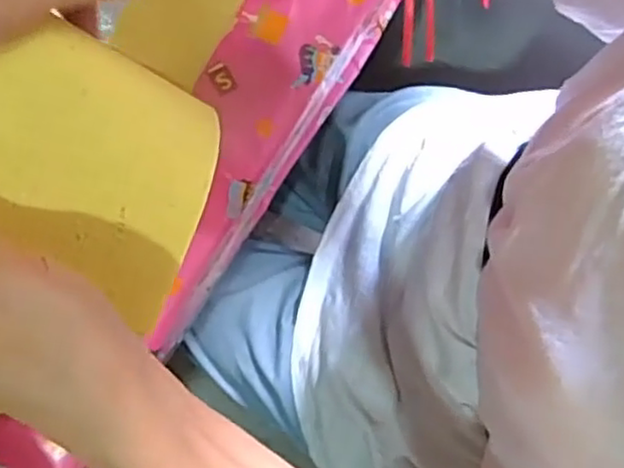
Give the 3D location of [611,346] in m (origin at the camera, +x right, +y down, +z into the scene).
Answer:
(0.106, 0.039, 0.259)

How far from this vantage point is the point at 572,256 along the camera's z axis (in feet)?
0.950

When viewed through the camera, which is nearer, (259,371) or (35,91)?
(35,91)

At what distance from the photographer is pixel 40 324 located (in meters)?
0.204

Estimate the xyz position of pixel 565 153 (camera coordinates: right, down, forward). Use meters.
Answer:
(0.111, -0.037, 0.311)

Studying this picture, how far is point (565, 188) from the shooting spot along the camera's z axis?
0.306m

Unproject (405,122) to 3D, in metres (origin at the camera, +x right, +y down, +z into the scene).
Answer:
(0.086, -0.106, 0.644)

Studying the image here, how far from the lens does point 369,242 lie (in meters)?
0.628

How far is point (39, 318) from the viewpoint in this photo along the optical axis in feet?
0.669

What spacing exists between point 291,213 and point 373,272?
13.7 cm

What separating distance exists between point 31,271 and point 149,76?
9.7 cm

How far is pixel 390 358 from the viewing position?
575mm

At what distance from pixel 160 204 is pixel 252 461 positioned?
106 mm

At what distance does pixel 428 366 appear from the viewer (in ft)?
1.638

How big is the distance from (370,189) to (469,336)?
200 millimetres

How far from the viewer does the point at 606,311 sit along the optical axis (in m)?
0.265

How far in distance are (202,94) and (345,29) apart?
11.9 cm

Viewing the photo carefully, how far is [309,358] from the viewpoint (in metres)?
0.625

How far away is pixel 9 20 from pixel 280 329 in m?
0.458
